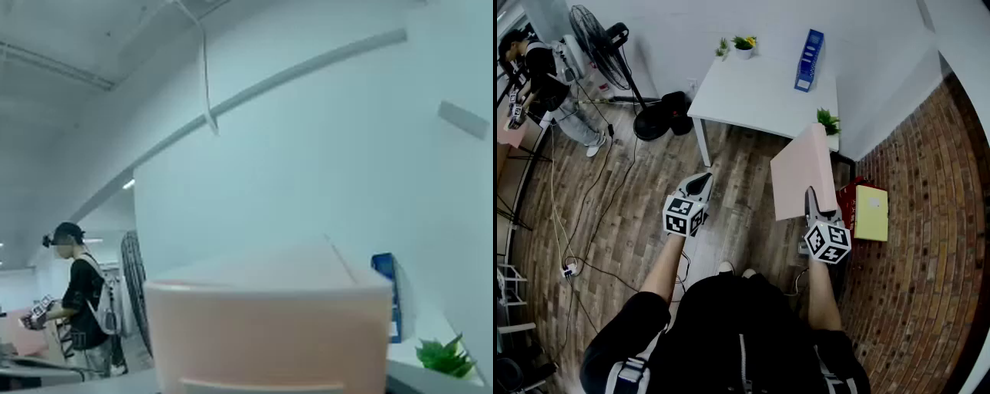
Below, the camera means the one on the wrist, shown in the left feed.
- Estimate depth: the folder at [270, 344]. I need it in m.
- Roughly 0.044 m.
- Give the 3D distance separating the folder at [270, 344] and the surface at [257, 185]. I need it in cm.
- Estimated: 127.5 cm.
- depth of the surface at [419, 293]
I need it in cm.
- I'd estimate 73.8 cm.
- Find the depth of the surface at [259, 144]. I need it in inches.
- The depth is 53.0 in.
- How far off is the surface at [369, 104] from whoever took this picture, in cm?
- Depth: 100.7 cm.
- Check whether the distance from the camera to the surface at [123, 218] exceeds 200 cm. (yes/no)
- Yes
